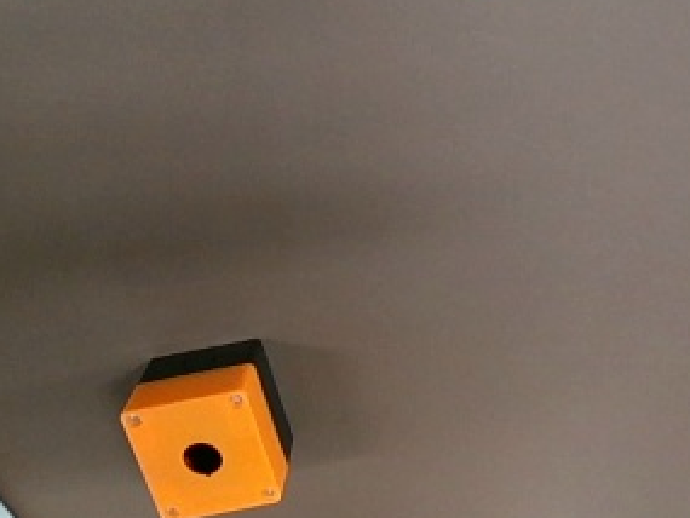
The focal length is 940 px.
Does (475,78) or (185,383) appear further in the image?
(185,383)

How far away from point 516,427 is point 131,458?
24.9 cm

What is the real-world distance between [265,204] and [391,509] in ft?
0.744

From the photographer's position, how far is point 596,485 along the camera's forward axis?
0.613 meters

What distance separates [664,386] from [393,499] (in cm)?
19.6

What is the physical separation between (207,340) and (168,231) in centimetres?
7.3

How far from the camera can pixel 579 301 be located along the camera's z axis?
0.562m

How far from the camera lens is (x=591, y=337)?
0.571 meters

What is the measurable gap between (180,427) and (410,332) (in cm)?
14.4

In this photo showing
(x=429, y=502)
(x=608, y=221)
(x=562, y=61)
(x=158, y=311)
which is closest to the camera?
(x=562, y=61)

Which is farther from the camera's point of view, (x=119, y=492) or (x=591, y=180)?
(x=119, y=492)

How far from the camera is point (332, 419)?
1.991ft

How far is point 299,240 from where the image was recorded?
56.2 centimetres

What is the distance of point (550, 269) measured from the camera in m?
0.556

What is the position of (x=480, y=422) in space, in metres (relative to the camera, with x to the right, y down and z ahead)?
(0.088, 0.106, 0.600)

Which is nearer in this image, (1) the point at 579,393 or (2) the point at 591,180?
(2) the point at 591,180

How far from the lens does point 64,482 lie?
0.639 meters

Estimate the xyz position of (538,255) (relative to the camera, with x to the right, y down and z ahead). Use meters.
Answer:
(0.116, -0.002, 0.553)

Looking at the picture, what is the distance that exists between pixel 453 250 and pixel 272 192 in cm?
11.0

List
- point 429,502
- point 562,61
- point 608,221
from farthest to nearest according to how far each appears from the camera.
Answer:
1. point 429,502
2. point 608,221
3. point 562,61

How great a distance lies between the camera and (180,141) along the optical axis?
1.789 ft

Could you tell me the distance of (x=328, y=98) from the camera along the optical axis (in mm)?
529

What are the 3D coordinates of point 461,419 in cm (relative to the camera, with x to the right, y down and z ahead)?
(7.5, 10.4, 60.0)
